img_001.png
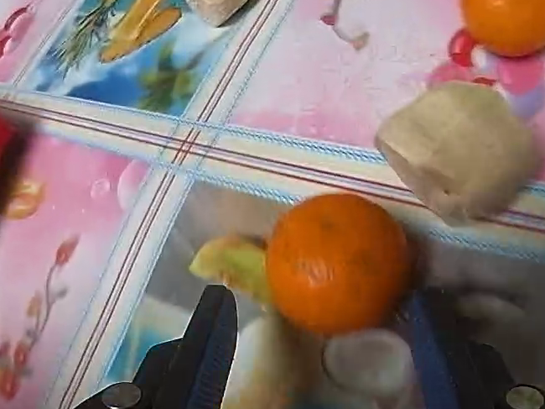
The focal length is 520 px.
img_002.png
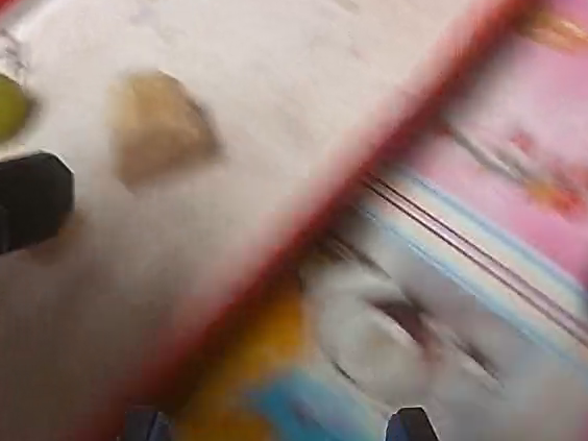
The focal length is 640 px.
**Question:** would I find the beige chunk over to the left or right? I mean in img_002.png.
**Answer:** left

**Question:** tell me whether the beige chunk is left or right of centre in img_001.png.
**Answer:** right

